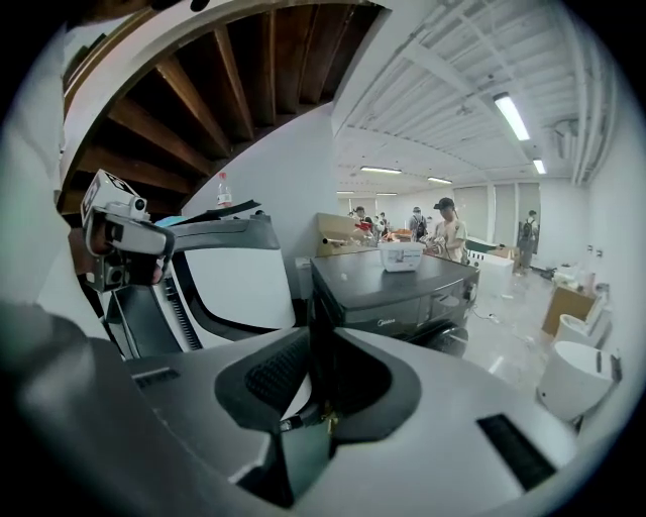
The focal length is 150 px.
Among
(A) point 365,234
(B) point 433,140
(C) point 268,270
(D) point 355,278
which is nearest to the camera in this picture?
(C) point 268,270

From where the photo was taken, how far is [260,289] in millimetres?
407

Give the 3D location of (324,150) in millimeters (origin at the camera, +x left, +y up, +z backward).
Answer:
(0, 1178, -1523)

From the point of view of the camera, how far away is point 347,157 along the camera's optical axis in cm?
318.4

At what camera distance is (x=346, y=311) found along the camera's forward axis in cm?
32.3

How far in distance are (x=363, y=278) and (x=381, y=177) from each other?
4657 millimetres

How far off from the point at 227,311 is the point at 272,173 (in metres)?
1.484

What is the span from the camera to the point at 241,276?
36.7 centimetres

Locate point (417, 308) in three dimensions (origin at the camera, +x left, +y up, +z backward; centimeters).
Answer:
(-24.4, -14.1, -35.2)

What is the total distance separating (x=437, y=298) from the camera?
0.363 meters

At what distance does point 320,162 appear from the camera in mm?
1543

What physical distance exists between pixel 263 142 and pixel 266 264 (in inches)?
60.63

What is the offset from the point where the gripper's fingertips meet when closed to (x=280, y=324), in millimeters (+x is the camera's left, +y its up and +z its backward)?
(136, -172, -348)

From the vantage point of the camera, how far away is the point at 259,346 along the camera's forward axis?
0.068 metres

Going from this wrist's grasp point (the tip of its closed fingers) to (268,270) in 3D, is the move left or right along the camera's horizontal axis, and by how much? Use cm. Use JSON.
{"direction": "left", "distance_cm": 15.5}

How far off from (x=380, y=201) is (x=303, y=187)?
4.361 m

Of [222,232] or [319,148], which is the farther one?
[319,148]

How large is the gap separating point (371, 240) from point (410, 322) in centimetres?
85.9

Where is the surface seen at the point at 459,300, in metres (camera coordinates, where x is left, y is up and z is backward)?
(-0.456, -0.153, -0.401)

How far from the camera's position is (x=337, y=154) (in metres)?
3.063

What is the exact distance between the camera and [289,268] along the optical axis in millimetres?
1634

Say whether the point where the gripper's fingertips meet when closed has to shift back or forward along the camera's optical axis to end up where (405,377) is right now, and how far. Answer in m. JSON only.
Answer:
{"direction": "back", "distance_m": 0.062}

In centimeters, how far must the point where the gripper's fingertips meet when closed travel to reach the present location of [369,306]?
25.7

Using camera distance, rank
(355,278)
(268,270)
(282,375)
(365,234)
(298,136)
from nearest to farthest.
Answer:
(282,375), (268,270), (355,278), (365,234), (298,136)

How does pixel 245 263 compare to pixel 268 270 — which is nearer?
pixel 245 263

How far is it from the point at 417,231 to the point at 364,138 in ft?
8.314

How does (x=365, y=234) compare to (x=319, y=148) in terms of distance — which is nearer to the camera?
(x=365, y=234)
